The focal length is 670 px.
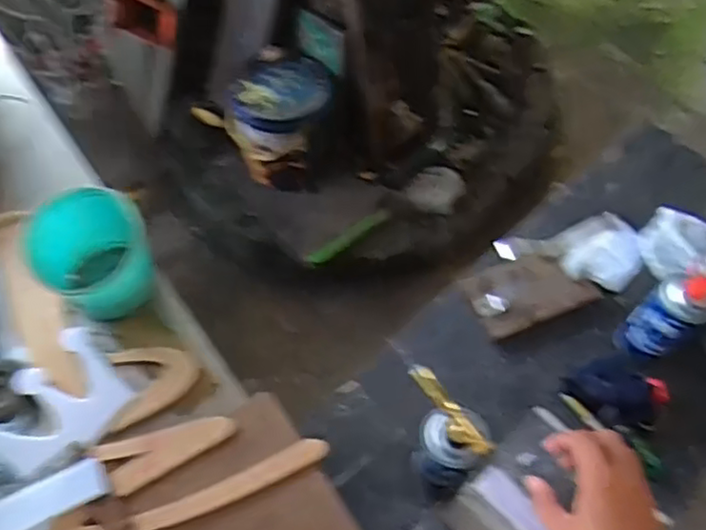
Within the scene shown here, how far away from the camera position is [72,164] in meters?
0.93

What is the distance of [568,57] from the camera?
79.95 inches

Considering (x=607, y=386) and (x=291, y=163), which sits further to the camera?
(x=291, y=163)

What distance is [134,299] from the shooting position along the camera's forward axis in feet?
2.52

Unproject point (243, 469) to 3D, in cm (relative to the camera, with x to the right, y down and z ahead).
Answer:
(-11.4, 21.2, 69.7)

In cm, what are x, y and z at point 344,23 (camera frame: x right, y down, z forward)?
(-1.8, -50.4, 140.3)

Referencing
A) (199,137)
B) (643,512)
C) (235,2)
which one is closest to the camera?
(643,512)

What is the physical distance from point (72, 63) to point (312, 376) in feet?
3.10

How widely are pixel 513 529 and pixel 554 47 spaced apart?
173.8cm

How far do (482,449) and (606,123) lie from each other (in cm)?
111.1

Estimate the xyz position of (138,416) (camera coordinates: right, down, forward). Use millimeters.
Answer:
(-234, 165, 735)

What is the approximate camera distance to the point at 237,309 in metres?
1.56

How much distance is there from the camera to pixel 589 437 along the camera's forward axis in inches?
22.73

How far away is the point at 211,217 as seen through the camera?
1719mm

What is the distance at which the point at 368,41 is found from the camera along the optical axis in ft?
4.95

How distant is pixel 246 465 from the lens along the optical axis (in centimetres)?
69.8

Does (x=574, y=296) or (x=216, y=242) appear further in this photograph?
(x=216, y=242)

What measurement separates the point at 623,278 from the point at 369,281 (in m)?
0.70

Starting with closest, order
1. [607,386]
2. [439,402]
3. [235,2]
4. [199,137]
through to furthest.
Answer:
[439,402] → [607,386] → [235,2] → [199,137]

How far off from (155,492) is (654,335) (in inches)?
25.62

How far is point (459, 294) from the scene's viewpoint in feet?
3.17

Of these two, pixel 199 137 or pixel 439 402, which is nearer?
pixel 439 402

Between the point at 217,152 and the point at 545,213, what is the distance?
0.98 m
